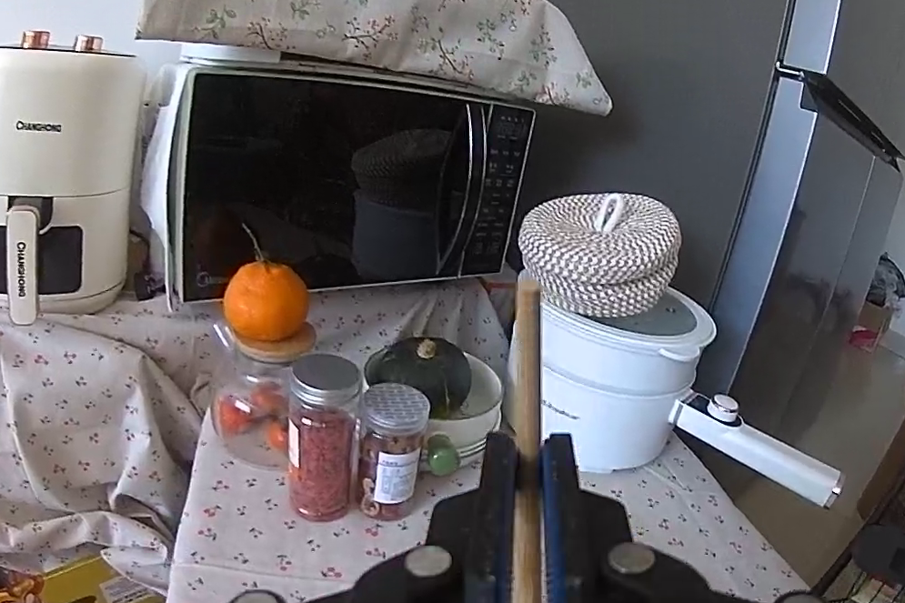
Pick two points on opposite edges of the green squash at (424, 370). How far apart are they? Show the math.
Real size ≈ 10.0 cm
Endpoints: (383, 349), (468, 393)
Size in the image = sqrt((468 - 383)^2 + (393 - 349)^2) = 96 px
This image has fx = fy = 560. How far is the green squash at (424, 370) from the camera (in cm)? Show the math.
Depth = focal length * real size / size in the image = 560 * 10.0 / 96 = 58.3 cm
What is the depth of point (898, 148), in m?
1.006
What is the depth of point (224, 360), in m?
0.499
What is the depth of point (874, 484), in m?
1.105
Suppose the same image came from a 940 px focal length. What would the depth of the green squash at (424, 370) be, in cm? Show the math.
Depth = focal length * real size / size in the image = 940 * 10.0 / 96 = 97.9 cm
